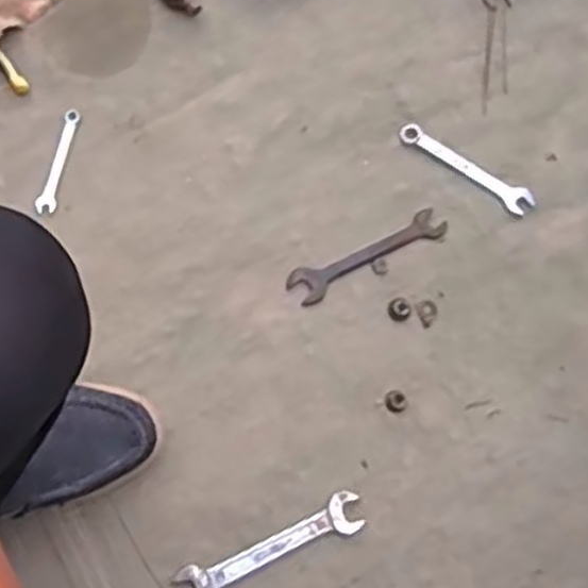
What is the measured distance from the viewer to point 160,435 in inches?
29.54

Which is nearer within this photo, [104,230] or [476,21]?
[104,230]

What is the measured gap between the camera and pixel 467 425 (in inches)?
32.08

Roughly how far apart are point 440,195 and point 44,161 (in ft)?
1.298

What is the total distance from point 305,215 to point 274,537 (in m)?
0.301

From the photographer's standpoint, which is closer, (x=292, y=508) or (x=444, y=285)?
(x=292, y=508)

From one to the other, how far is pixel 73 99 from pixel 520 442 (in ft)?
1.764

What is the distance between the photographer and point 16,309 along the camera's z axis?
1.074 ft

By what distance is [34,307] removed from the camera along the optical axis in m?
0.330

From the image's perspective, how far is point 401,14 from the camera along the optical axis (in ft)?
2.919

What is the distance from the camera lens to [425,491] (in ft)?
2.610

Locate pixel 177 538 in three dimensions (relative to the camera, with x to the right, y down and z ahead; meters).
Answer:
(-0.105, 0.214, 0.754)

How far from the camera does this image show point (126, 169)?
2.708ft

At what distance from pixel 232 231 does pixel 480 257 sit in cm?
24.0

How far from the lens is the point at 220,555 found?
75.3 cm

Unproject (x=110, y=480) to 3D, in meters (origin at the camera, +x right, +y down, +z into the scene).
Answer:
(-0.158, 0.158, 0.720)

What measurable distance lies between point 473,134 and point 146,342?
15.43 inches

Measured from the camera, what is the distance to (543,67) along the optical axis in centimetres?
90.8

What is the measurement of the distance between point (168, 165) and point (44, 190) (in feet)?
0.414

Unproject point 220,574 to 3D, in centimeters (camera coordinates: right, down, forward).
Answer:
(-6.6, 24.1, 75.0)
